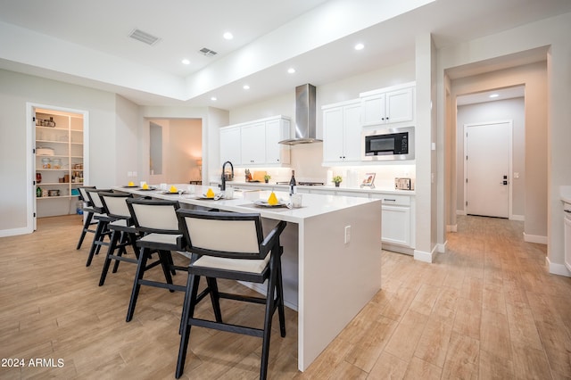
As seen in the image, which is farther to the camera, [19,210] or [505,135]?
[505,135]

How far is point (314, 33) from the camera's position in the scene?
3445 millimetres

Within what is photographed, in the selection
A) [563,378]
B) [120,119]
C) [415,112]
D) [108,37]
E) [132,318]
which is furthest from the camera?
[120,119]

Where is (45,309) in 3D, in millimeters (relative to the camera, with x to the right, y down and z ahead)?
(-1955, 979, 2047)

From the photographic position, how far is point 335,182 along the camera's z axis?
14.3 feet

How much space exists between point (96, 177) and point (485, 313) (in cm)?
674

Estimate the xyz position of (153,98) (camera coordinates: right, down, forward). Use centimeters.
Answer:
(-309, -214, 586)

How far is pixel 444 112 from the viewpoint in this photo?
141 inches

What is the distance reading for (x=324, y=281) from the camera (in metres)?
1.56

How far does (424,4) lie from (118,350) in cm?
392

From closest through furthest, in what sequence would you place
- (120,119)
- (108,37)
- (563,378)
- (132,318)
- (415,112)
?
(563,378) < (132,318) < (415,112) < (108,37) < (120,119)

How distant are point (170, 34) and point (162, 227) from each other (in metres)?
3.70

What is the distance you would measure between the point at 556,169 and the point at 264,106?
5.17m

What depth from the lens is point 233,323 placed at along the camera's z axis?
1.87m

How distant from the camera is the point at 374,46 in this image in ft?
11.2

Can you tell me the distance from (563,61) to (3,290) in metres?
6.20

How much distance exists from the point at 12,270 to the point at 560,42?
6660 mm

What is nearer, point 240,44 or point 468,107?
point 240,44

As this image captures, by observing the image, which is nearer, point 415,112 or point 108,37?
point 415,112

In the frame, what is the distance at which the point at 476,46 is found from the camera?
326cm

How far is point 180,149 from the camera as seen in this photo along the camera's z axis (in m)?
9.16

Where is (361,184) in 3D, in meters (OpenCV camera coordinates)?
(1.29, -0.10, 4.24)

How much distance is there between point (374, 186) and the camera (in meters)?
4.17
